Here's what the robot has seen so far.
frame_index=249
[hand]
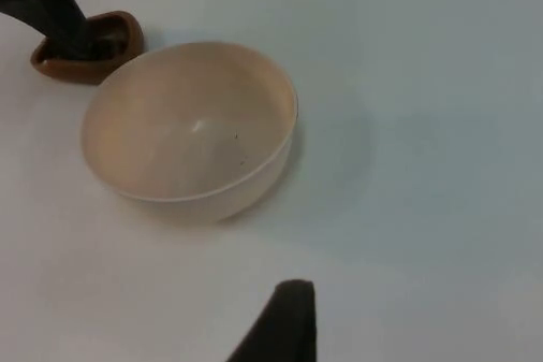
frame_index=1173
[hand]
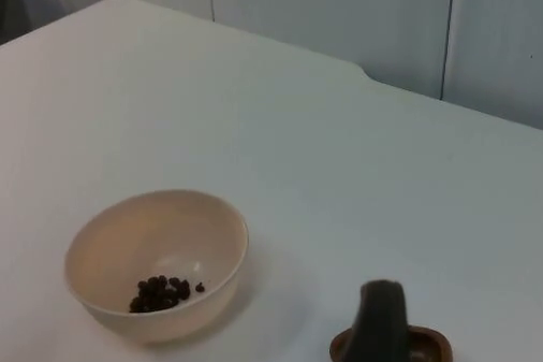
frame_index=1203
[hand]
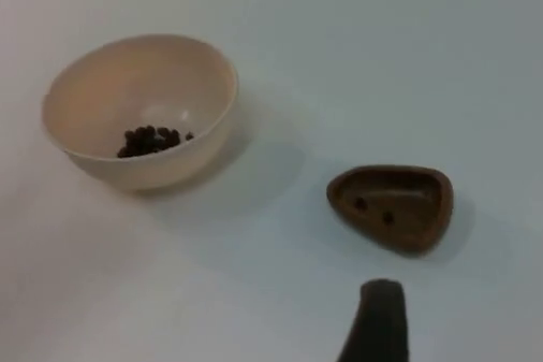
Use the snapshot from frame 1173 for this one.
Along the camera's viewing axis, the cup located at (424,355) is 20.1 inches out.
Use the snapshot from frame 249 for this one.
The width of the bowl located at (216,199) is 5.7 inches.
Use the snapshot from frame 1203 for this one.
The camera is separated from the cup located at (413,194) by 19.5 inches.
